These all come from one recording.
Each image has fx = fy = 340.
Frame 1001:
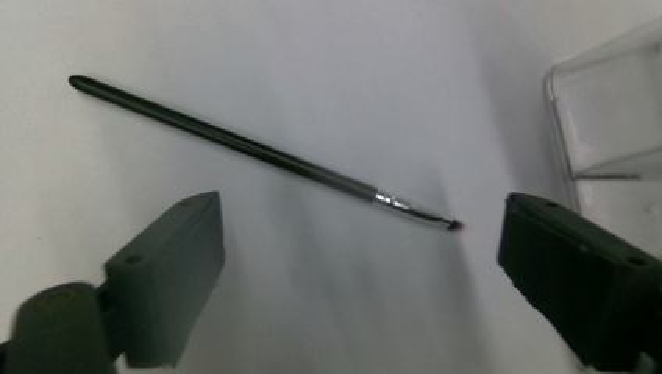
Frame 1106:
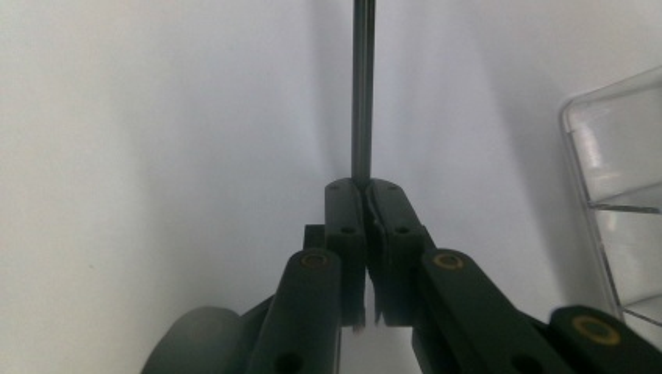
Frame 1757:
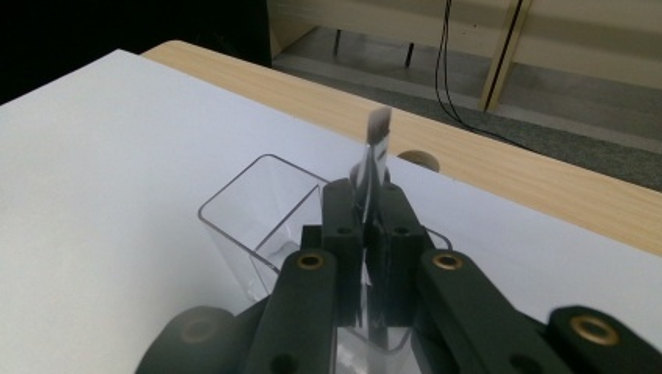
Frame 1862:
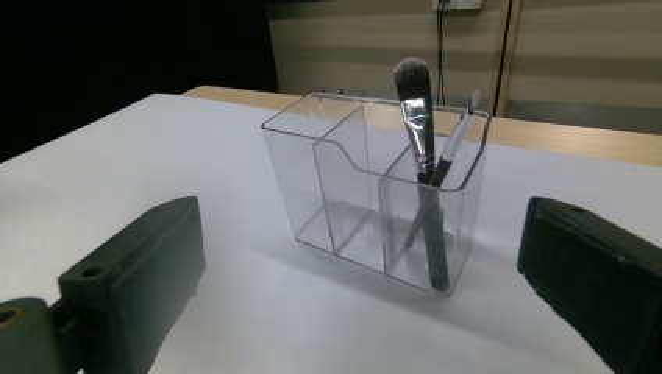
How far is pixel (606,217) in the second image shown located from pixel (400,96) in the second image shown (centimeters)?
The distance is about 9 centimeters.
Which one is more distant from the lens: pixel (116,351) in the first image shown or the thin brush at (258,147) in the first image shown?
The thin brush at (258,147) in the first image shown is deeper.
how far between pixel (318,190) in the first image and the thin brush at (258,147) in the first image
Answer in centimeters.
My estimate is 3 centimeters.
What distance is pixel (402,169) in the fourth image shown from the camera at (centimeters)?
Roughly 21 centimeters from the viewpoint.
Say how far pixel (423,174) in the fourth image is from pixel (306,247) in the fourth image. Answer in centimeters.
That's roughly 11 centimeters.
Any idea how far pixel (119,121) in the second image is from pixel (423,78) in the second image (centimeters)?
I'd say 12 centimeters.
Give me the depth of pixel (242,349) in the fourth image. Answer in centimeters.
The depth is 20 centimeters.
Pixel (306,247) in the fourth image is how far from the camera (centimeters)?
27 centimeters.
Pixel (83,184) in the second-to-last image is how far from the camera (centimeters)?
Looks like 36 centimeters.
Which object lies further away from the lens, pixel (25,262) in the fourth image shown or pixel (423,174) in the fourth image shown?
pixel (25,262) in the fourth image shown
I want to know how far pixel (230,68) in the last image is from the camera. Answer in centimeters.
Approximately 124 centimeters.
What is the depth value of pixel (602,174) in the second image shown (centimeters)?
Around 13 centimeters.
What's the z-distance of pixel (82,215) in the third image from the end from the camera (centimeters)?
Close to 13 centimeters.
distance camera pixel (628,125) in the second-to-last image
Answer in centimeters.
Pixel (628,125) in the second-to-last image sits about 136 centimeters away.
